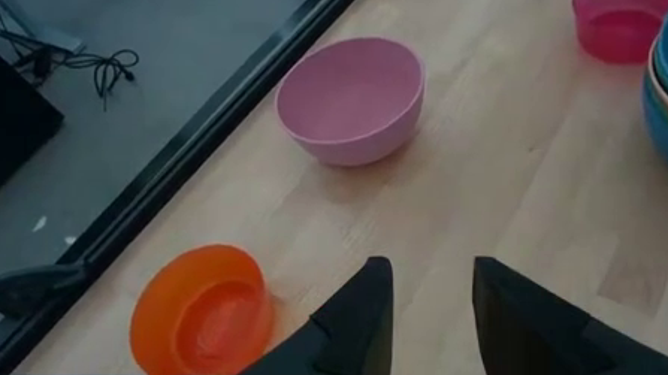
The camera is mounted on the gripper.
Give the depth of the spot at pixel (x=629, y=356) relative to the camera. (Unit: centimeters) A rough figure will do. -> Close to 6 centimeters.
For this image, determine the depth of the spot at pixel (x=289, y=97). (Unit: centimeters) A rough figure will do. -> Estimated at 50 centimeters.
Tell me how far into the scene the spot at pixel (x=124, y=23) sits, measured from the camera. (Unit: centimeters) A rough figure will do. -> Looks like 248 centimeters.
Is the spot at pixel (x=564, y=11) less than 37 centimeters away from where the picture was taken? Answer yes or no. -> no
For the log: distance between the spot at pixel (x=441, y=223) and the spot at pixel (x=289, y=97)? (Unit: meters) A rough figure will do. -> 0.20 meters or so.
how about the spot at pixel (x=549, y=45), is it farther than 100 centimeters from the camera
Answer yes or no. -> no
